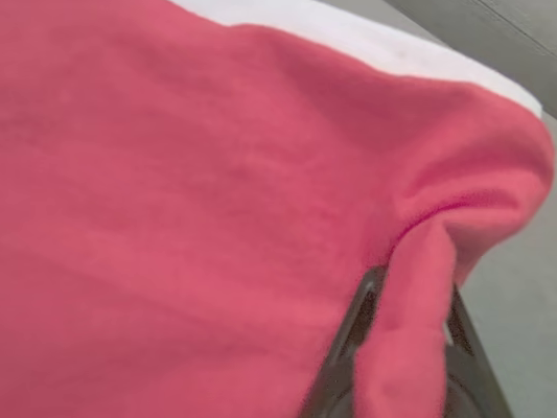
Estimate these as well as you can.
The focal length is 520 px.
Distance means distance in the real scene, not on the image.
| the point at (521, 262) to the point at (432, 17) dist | 254 mm |
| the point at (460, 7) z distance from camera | 396 mm |
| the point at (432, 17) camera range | 397 mm |
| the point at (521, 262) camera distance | 214 mm |
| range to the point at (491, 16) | 397 mm |
